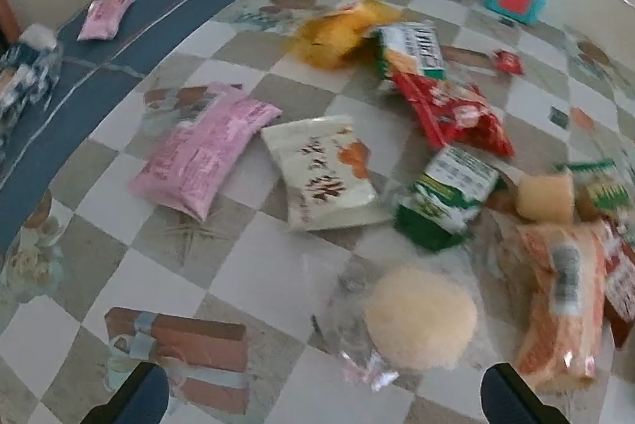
In a copy of this image mirrored left-to-right, is the orange packet located at (563, 295) to the left or right of the green packet located at (442, 201)?
A: right B: left
Answer: B
A person stands across from the camera looking straight at it. To that person, is the white packet located at (327, 174) on the right or left side of the small pink packet located at (107, 17)?
A: right B: left
Answer: B
If the camera may only move in a straight line, which of the orange packet located at (563, 295) or the small pink packet located at (107, 17) is the shorter trip to bump?
A: the small pink packet B: the orange packet
Answer: B
If this shot were displayed unmirrored, unlike a selfie preview, is the green packet located at (442, 201) on the left or right of the small pink packet located at (107, 17)?
A: left B: right
Answer: B
Suppose you list the objects from nearest to farthest relative to the camera. Is the small pink packet located at (107, 17) listed earlier than the orange packet located at (563, 295)?
A: yes B: no
Answer: B
